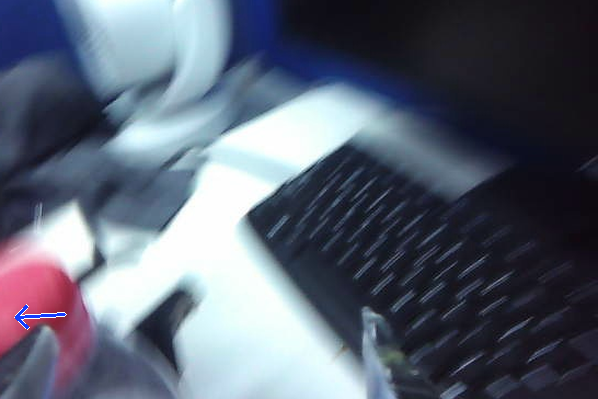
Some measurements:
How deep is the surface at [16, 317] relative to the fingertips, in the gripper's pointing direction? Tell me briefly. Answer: 21 mm in the pointing direction.
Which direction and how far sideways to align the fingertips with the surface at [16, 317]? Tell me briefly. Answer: It comes to 52 mm to the left.
